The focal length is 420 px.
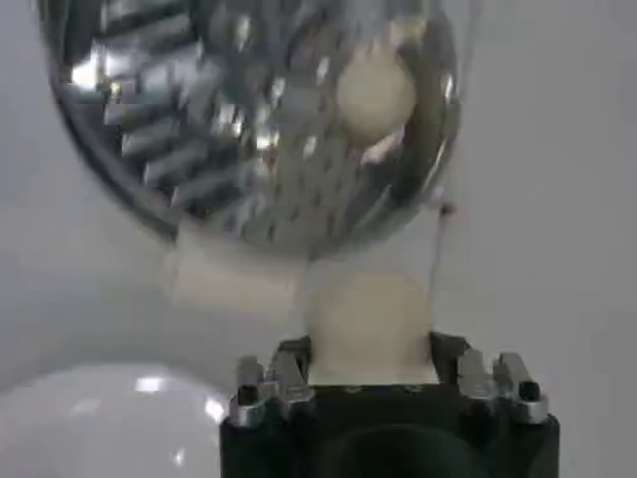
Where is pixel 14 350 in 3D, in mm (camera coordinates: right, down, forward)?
(-262, 96, 384)

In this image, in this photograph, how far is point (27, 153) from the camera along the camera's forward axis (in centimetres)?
40.6

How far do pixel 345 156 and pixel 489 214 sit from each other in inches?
10.73

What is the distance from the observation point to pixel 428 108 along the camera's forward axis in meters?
0.355

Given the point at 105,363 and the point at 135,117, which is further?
the point at 105,363

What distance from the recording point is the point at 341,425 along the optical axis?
4.52 inches

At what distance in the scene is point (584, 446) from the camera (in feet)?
1.535

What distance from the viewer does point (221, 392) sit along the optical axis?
17.18 inches

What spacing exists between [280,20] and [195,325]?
0.299 m

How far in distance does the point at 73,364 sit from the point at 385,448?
0.383 m

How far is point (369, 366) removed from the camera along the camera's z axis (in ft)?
0.607

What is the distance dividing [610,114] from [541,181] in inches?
4.86

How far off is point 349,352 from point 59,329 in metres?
0.325

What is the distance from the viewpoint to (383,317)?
19.6cm

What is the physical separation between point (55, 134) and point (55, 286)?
0.142m

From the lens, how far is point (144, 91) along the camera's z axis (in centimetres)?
31.8

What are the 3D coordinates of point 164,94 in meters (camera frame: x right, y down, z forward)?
(-0.114, -0.107, 0.324)

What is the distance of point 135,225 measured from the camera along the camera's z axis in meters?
0.434

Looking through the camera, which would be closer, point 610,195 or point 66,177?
point 66,177

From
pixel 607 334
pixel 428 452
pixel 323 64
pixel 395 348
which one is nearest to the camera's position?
pixel 428 452

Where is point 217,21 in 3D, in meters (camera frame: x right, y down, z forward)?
(-0.079, -0.170, 0.340)

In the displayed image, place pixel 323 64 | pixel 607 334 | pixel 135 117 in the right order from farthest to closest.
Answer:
pixel 607 334
pixel 323 64
pixel 135 117
